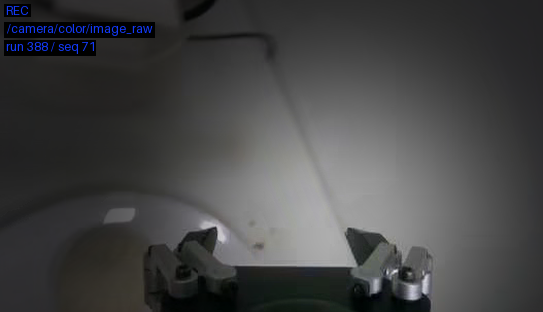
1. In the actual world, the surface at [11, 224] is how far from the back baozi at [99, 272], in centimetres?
8.1
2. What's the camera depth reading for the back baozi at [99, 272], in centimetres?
30.1
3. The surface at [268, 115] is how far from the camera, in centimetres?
47.0
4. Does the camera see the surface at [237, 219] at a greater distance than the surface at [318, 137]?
no
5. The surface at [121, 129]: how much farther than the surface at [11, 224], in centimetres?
8.7
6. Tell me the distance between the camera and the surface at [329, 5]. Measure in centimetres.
56.9
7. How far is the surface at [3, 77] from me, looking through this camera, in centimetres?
32.6
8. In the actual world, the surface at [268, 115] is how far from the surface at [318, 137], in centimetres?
8.6
